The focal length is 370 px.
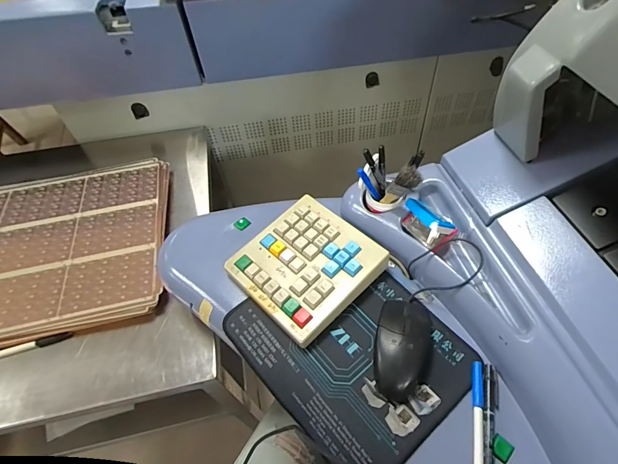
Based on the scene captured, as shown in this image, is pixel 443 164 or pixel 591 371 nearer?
pixel 591 371

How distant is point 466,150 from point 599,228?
0.19 m

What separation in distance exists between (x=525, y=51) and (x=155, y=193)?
0.65m

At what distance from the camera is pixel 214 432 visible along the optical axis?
1044 millimetres

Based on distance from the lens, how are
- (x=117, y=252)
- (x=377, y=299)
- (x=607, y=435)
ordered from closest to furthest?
1. (x=607, y=435)
2. (x=377, y=299)
3. (x=117, y=252)

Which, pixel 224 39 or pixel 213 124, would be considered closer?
pixel 224 39

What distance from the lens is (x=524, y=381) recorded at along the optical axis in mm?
371

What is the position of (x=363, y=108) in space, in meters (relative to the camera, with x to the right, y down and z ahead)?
(0.145, -0.321, 0.954)

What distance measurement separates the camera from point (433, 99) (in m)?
0.97

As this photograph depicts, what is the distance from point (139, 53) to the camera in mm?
728

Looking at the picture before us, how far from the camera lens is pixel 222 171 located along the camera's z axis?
40.71 inches

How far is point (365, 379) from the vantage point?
1.344 ft

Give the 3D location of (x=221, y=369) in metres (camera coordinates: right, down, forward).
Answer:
(-0.133, 0.211, 0.578)

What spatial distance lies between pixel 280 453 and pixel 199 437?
0.57m

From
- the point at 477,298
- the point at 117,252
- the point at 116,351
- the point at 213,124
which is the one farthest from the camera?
the point at 213,124

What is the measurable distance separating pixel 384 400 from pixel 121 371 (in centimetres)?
39.4

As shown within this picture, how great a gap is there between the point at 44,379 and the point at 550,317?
67.5cm

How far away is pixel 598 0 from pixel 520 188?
0.20 metres

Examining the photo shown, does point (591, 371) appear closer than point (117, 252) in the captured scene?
Yes

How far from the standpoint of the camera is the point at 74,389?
1.803 feet

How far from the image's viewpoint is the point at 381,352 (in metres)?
0.40

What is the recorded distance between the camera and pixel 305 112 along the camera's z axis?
3.078ft

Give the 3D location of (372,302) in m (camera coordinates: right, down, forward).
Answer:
(0.082, 0.090, 0.468)
